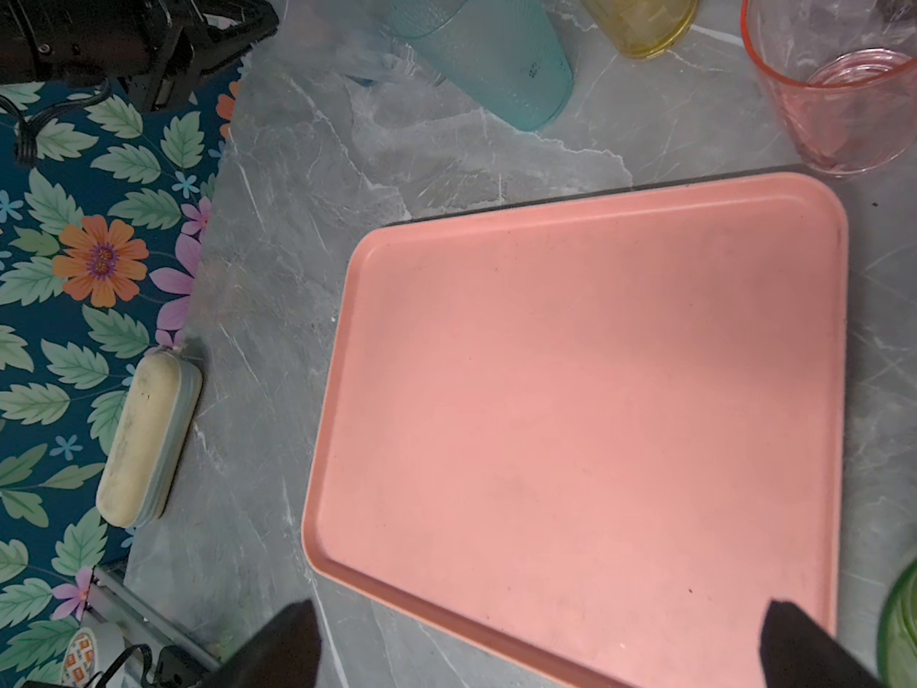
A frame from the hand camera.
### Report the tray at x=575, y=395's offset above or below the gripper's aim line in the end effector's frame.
Down: 0.075 meters

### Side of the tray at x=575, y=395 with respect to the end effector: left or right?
Right

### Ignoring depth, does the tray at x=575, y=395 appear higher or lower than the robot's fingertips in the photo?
Higher

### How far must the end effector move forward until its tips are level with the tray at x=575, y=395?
Roughly 0.206 meters

